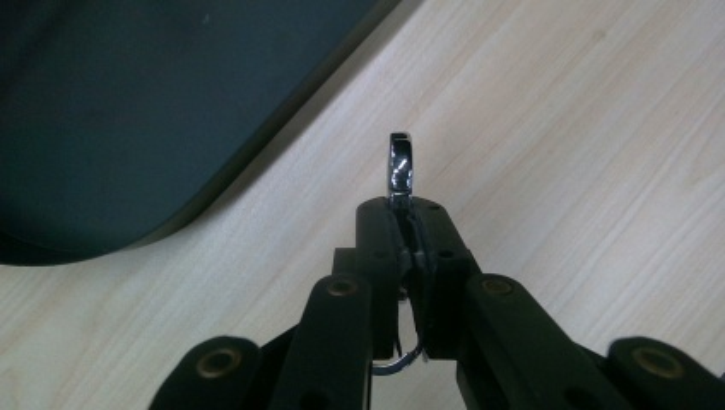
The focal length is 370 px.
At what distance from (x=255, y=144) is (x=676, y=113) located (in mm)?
199

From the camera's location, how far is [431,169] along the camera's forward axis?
0.563 feet

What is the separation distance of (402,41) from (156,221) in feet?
0.458

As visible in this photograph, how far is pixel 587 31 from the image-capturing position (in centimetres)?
17.6

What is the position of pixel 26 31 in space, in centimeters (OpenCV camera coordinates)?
(-14.7, -7.6, 16.2)

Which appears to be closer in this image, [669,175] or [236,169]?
[236,169]

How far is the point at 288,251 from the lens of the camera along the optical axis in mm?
169

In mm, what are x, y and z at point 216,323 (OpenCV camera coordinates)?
(-65, 54, 167)

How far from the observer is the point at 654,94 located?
0.582 ft

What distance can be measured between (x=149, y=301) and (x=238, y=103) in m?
0.098

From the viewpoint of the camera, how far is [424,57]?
0.561 ft

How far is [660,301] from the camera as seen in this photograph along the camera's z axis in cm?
17.9

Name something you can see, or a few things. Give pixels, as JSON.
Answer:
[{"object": "small shiny metal ring", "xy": [400, 163]}]

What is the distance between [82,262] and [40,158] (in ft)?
0.166

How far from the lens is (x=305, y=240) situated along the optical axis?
0.554 ft

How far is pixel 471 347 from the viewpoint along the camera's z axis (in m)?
0.075
